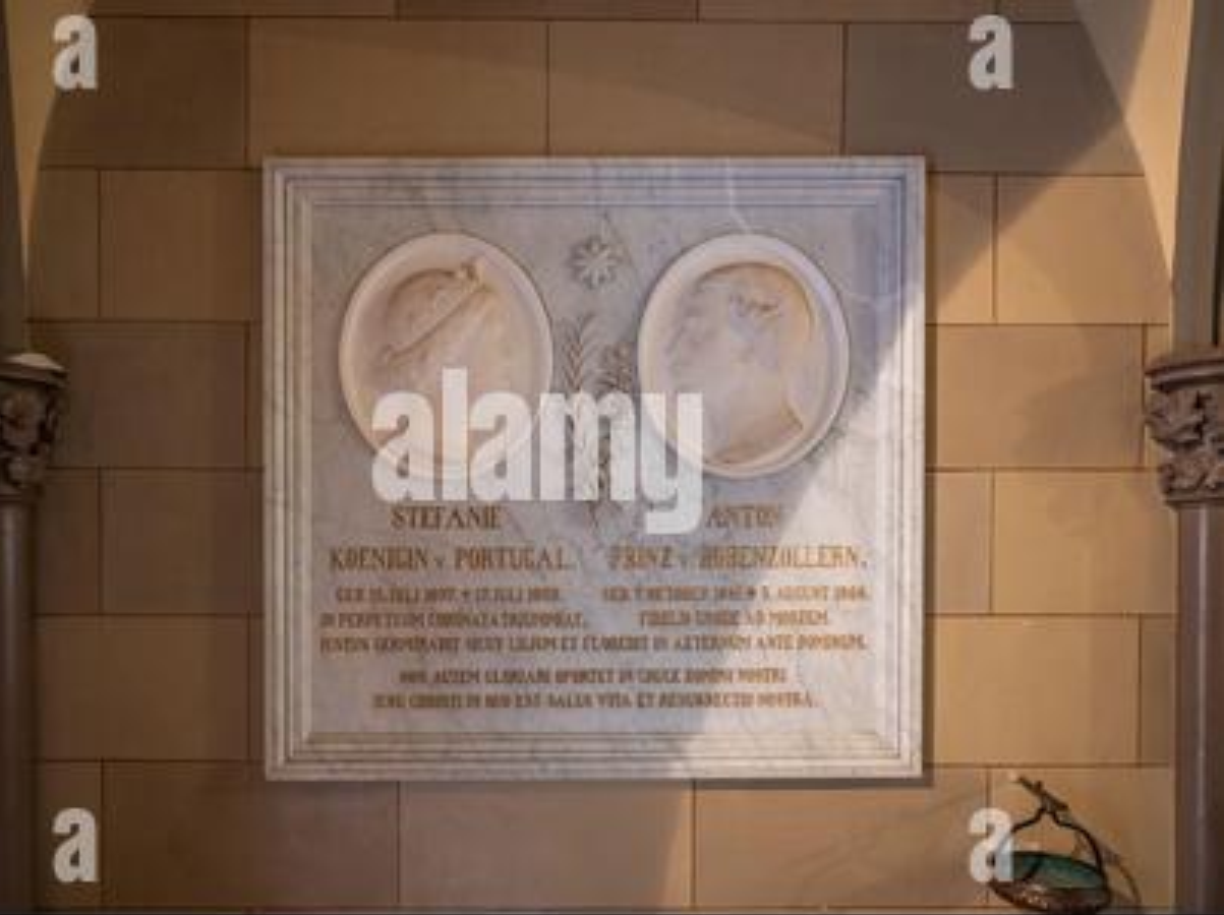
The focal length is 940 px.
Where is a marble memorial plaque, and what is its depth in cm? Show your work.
Location: (596, 556)
Endpoints: (267, 489), (920, 452)
Size in pixels = √((920 − 267)² + (489 − 452)²) = 654 px
Actual size ≈ 119.6 cm
Depth = focal length × actual size / size in pixels = 940 × 119.6 / 654 = 171.9 cm
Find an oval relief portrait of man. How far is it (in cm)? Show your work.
Location: (746, 352)
Endpoints: (718, 239), (776, 471)
Size in pixels = √((776 − 718)² + (471 − 239)²) = 239 px
Actual size ≈ 43.6 cm
Depth = focal length × actual size / size in pixels = 940 × 43.6 / 239 = 171.5 cm
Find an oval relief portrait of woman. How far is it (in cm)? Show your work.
Location: (444, 333)
Endpoints: (343, 385), (532, 285)
Size in pixels = √((532 − 343)² + (385 − 285)²) = 214 px
Actual size ≈ 38.9 cm
Depth = focal length × actual size / size in pixels = 940 × 38.9 / 214 = 170.9 cm
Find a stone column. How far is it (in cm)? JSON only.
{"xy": [1, 596], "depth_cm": 166.2}
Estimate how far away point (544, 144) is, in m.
1.734
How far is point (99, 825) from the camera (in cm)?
174.9
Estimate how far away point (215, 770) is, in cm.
174.9
